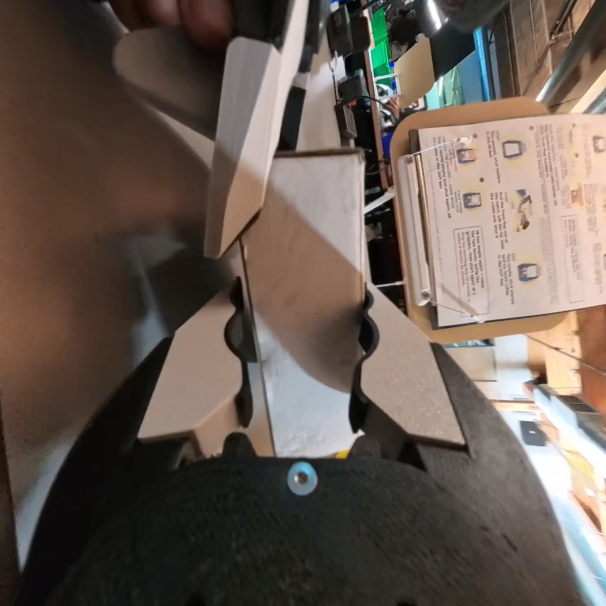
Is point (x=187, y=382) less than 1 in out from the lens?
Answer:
no
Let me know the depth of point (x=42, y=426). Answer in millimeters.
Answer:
around 98 mm
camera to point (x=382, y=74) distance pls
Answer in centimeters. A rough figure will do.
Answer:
around 186 cm
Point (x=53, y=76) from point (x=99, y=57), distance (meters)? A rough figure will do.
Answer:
around 0.03 m
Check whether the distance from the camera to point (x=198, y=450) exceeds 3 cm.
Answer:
yes
